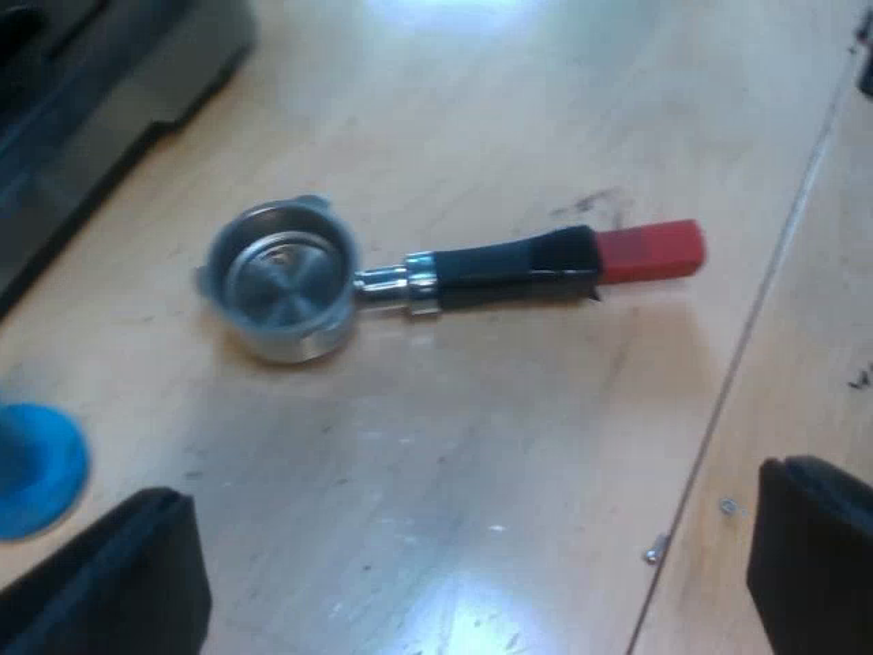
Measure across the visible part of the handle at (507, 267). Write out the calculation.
Real size ≈ 6.8 cm
Opposite edges: (435, 274), (598, 260)
Size in the image = √((598 − 435)² + (274 − 260)²) = 164 px
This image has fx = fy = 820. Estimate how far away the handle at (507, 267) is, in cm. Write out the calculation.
Distance from the camera = focal length × real size / size in the image = 820 × 6.8 / 164 = 34.0 cm
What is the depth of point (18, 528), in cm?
29.6
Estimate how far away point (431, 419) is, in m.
0.34
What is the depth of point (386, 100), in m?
0.41
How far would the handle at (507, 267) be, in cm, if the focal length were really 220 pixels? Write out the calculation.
Distance from the camera = focal length × real size / size in the image = 220 × 6.8 / 164 = 9.1 cm
